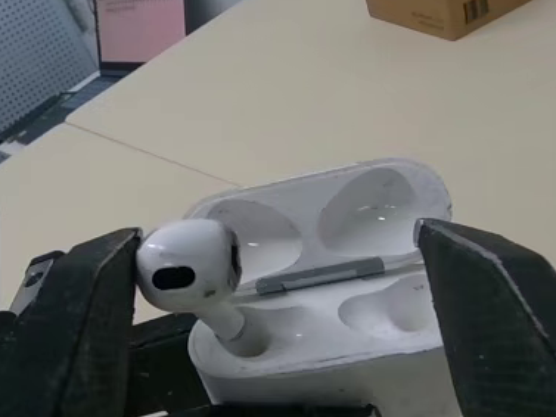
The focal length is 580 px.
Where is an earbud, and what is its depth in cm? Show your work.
Pixel: (188, 270)
Edges: (138, 284), (238, 278)
Size in pixels = √((238 − 138)² + (284 − 278)²) = 100 px
Real size ≈ 1.7 cm
Distance from the camera = focal length × real size ÷ size in pixels = 580 × 1.7 ÷ 100 = 9.9 cm
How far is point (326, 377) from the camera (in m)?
0.099
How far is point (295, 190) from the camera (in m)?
0.108
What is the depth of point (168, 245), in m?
0.097
